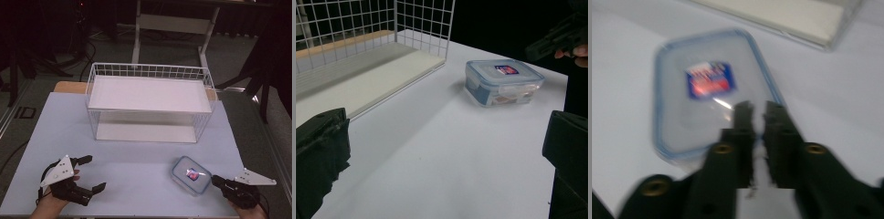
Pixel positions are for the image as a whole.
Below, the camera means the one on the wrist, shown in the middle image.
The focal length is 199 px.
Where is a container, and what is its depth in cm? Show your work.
Position in the image: (502, 82)
Opposite edges: (465, 83), (542, 83)
Apparent span = 542 − 465 = 77 px
True span ≈ 13.1 cm
Depth = focal length × true span / apparent span = 199 × 13.1 / 77 = 33.9 cm
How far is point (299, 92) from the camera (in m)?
0.303
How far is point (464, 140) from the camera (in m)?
0.274
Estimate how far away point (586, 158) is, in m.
0.068
